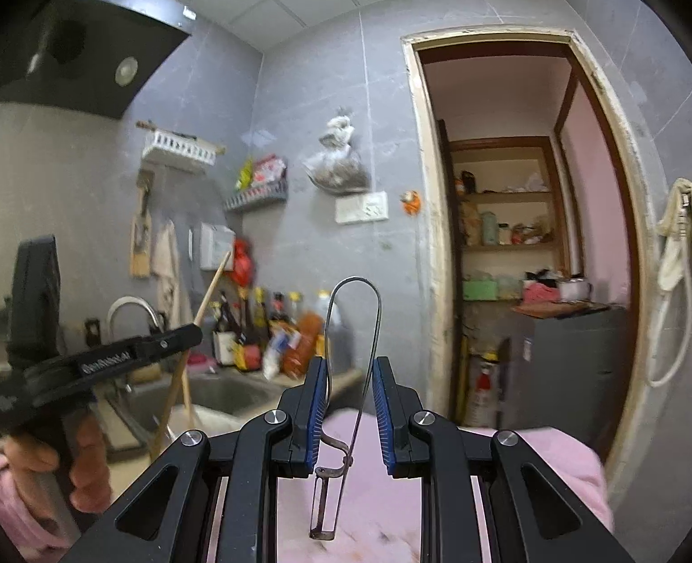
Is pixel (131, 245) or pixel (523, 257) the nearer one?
pixel (131, 245)
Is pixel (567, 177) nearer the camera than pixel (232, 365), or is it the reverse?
pixel (232, 365)
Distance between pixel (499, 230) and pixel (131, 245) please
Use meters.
2.07
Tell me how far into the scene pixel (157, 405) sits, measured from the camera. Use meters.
0.57
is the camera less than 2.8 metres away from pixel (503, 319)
Yes
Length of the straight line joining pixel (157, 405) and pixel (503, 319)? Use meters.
2.02
